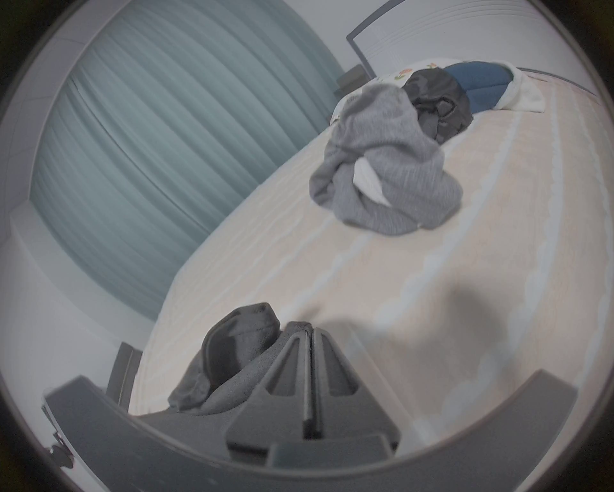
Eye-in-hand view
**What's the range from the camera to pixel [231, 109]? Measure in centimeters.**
90 cm

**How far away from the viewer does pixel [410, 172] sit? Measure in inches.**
5 in

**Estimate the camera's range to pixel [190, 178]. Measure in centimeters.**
105 cm

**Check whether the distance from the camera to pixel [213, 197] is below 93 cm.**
no

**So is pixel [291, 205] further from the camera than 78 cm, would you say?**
no

